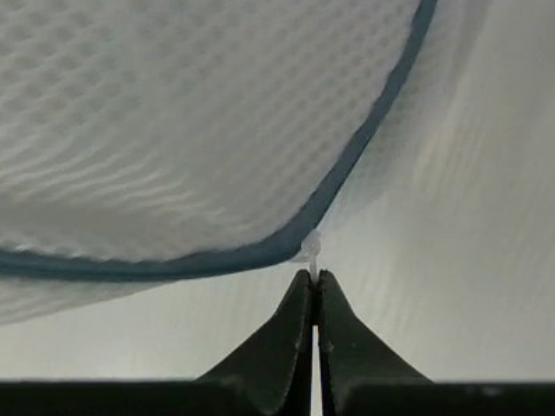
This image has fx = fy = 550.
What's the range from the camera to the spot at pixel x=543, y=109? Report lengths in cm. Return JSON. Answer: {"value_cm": 19.1}
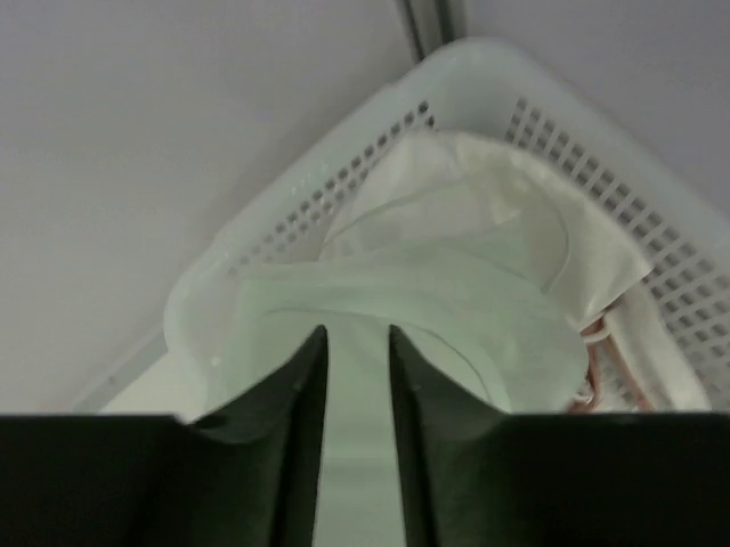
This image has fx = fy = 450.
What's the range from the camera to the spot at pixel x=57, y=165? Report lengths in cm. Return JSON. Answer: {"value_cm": 20.7}
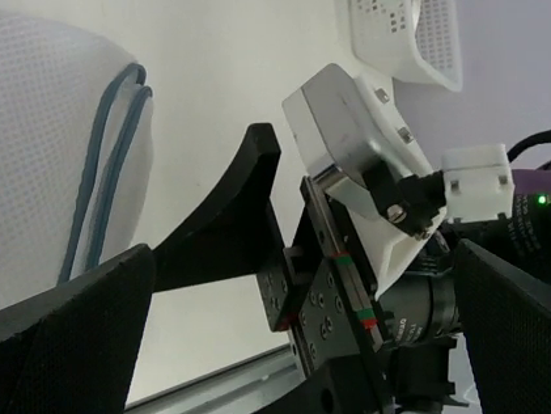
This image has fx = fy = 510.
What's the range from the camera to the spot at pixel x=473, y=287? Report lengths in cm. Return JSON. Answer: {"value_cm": 12.8}
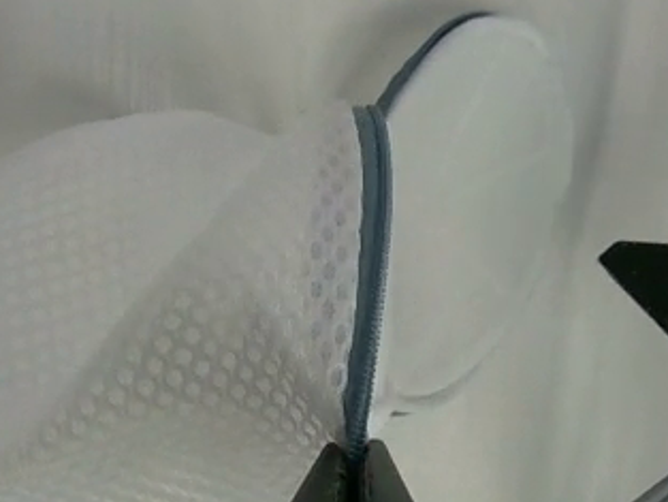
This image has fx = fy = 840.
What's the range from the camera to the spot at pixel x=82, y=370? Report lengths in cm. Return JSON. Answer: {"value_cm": 16.0}
